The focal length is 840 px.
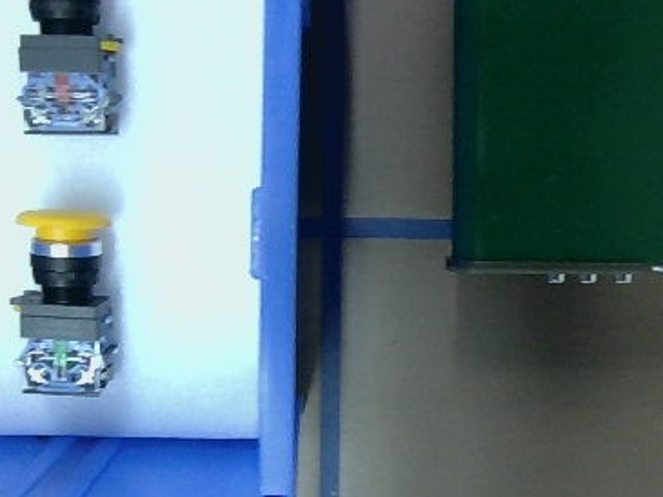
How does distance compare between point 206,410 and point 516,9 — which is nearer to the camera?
point 516,9

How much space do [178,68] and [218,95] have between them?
0.066 feet

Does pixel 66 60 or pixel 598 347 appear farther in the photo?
pixel 598 347

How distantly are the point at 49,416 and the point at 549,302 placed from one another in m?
0.230

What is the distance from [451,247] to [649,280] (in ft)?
0.301

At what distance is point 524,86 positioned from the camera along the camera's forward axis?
0.326m

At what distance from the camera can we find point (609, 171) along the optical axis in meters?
0.327

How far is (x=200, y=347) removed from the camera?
0.373 meters

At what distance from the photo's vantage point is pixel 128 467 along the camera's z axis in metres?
0.353

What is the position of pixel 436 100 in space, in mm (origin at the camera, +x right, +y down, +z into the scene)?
(46, -64, 367)

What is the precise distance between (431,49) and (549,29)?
0.189 feet

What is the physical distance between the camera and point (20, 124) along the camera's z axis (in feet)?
1.210

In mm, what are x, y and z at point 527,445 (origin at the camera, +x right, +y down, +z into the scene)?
(90, 91, 378)

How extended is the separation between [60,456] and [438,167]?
206mm

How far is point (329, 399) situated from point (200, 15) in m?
0.175

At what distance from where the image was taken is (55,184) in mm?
370

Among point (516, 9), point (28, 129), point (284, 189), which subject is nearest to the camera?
point (284, 189)

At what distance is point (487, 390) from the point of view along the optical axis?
376mm

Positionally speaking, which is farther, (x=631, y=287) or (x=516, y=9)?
(x=631, y=287)

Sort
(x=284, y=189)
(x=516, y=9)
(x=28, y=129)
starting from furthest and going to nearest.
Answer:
(x=28, y=129) → (x=516, y=9) → (x=284, y=189)

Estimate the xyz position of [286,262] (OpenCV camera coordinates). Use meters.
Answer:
(-0.015, 0.005, 0.285)

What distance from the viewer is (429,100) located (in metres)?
0.367

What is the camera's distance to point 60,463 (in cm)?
35.6
